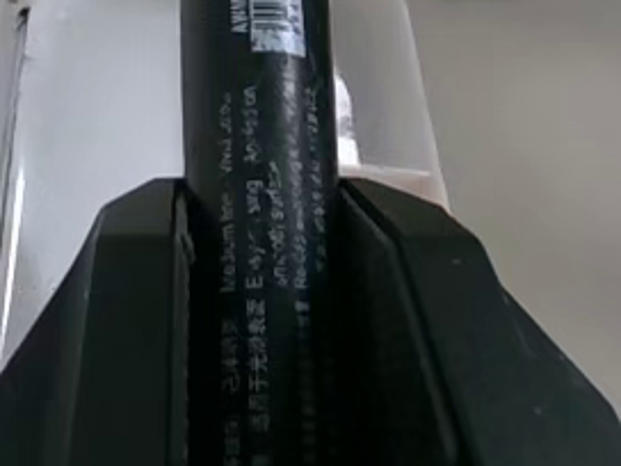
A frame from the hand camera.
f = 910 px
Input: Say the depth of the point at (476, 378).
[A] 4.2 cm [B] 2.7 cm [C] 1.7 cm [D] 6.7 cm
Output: [D]
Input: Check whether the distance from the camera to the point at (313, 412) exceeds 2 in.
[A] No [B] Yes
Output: [B]
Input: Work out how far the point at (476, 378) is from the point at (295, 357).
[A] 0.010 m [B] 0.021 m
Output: [B]
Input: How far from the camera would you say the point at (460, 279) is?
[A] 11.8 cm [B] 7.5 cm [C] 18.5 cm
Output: [B]
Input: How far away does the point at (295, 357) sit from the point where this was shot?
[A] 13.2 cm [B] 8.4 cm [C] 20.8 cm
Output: [B]
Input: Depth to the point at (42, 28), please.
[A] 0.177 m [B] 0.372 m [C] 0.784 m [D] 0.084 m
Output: [A]
